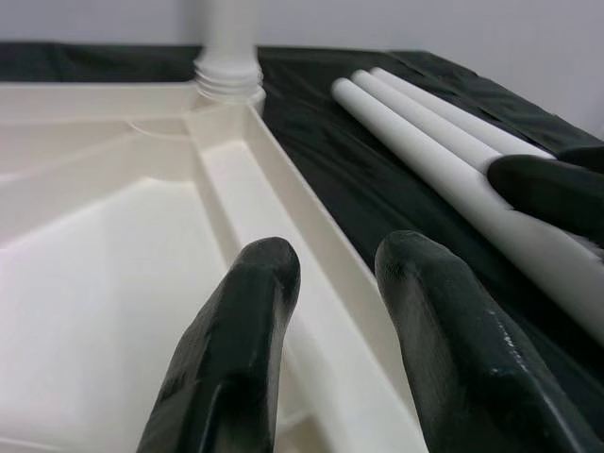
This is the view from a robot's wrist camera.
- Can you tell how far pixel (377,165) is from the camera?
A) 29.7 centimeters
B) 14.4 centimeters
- A
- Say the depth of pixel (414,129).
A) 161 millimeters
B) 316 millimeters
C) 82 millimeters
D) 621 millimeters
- B
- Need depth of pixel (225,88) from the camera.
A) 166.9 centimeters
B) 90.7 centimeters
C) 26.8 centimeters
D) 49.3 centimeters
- C
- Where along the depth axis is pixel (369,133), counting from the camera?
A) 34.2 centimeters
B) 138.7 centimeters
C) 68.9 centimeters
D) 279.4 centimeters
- A
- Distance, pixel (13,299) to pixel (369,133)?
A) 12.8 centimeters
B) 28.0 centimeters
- B
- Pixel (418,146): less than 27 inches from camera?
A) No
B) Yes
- B
